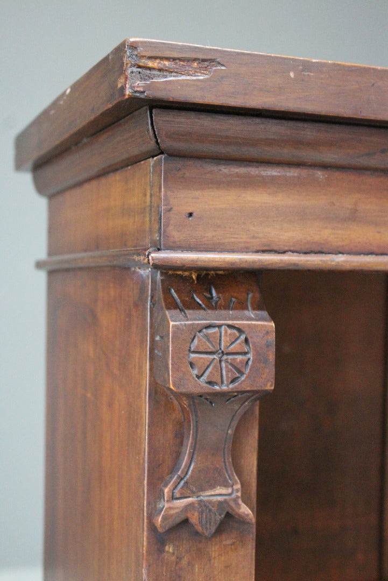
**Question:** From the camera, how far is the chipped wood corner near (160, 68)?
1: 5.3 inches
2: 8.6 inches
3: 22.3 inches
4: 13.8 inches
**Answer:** 3

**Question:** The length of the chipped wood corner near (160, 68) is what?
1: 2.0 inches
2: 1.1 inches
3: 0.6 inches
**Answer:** 1

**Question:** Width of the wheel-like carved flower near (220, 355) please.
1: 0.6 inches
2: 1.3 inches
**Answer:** 2

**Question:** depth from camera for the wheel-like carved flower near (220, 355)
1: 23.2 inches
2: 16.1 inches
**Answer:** 1

